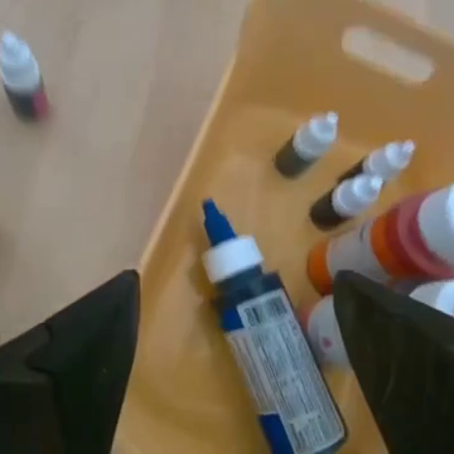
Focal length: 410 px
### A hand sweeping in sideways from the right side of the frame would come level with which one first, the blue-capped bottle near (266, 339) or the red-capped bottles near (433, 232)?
The red-capped bottles

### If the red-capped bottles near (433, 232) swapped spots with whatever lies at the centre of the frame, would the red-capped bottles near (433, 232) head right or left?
Left

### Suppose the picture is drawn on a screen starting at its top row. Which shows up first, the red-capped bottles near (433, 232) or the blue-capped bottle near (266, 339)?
The red-capped bottles

